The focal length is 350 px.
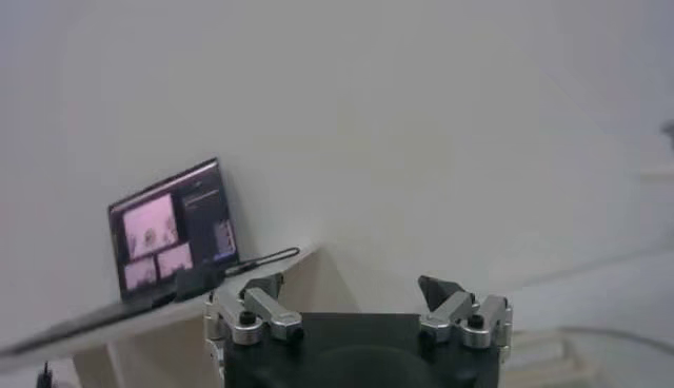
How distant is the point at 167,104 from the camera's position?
2.809 ft

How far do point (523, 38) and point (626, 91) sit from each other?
7.43 inches

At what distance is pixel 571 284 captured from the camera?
0.568 metres

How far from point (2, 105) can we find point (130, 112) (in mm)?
482

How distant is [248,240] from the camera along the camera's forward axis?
2.671 feet

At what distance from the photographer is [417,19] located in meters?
0.670

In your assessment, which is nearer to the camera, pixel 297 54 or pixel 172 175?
pixel 297 54

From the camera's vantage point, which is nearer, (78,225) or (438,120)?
(438,120)

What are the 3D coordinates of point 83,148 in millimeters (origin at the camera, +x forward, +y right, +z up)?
(943, -702, 130)

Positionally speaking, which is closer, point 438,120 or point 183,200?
point 438,120

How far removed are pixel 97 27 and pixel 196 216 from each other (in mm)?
592

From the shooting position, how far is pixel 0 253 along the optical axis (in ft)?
3.481

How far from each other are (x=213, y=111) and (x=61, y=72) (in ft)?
1.671

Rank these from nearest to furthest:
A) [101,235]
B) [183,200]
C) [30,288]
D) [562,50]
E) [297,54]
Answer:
[562,50], [297,54], [183,200], [101,235], [30,288]

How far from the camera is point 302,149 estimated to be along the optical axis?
75.9cm

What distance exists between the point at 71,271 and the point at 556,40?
1301 millimetres

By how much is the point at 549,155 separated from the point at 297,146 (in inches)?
19.35

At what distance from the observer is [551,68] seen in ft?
1.994

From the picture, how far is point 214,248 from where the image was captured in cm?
77.2

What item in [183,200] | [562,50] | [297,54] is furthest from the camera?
[183,200]

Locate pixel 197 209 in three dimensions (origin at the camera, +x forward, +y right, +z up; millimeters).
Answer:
(798, -326, -31)

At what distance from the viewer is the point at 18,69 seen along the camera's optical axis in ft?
3.277

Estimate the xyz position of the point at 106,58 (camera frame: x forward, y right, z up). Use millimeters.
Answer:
(903, -611, 360)
